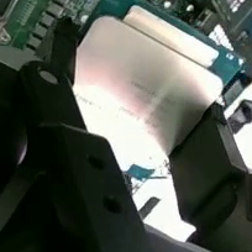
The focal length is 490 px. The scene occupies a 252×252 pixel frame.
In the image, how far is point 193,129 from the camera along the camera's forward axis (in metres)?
0.155

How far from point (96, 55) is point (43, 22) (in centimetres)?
22.1

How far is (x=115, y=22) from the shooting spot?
146 millimetres

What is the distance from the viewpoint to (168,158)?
16.0 cm

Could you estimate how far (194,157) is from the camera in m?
0.147

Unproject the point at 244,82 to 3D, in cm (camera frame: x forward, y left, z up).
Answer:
(24.3, -5.7, 2.1)

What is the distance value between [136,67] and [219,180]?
4.3 cm

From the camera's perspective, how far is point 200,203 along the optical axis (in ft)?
0.444

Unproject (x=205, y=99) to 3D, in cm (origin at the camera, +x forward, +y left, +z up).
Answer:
(15.4, -2.4, 0.8)

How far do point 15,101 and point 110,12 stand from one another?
5.3cm

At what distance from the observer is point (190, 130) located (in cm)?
15.5

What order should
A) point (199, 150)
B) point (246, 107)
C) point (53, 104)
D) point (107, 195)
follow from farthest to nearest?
point (246, 107) → point (199, 150) → point (53, 104) → point (107, 195)

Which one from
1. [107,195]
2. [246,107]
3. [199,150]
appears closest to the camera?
[107,195]

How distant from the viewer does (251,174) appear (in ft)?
0.421

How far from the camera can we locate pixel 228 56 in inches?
6.15

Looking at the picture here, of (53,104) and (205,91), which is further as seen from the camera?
(205,91)

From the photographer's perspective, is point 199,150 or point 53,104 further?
point 199,150

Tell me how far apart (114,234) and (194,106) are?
8.4cm

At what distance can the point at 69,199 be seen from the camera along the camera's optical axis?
81 millimetres

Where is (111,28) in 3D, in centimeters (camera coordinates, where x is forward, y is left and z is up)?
(14.7, 0.4, 2.9)

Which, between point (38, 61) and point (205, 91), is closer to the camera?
point (38, 61)
